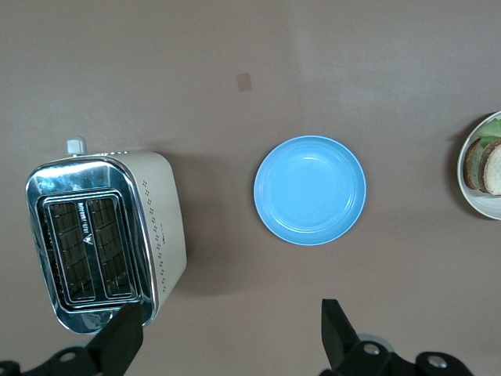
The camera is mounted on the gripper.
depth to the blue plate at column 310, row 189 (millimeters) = 554
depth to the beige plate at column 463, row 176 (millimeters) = 542
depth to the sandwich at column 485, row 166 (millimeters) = 501
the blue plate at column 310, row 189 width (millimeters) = 201
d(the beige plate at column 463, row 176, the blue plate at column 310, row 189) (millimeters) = 277
